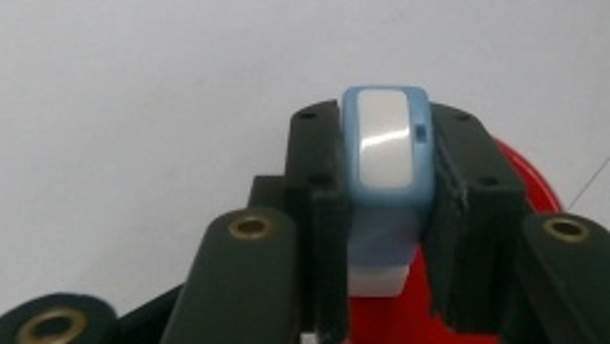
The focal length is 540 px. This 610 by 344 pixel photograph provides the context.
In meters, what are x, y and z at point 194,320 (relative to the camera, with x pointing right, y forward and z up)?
(-0.012, 0.060, -0.017)

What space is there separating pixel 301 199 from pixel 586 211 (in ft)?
0.365

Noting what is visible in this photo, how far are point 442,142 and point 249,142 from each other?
0.084 m

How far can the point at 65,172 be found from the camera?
0.544ft

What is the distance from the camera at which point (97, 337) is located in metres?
0.060

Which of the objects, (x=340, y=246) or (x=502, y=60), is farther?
(x=502, y=60)

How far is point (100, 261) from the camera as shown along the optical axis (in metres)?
0.151

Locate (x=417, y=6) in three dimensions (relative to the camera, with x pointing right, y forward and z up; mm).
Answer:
(42, 198, 61)

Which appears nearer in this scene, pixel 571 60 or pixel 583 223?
pixel 583 223

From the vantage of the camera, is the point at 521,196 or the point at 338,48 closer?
the point at 521,196

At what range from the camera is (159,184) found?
0.535 ft

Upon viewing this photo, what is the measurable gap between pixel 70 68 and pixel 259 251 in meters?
0.140

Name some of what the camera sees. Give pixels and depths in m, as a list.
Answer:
- light blue casing (383, 159): 0.097 m

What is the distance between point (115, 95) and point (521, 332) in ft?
0.483

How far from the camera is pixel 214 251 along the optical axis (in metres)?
0.073

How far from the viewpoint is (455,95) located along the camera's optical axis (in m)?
0.178

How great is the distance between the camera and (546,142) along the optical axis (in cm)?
16.8

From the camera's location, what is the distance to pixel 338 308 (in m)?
0.086
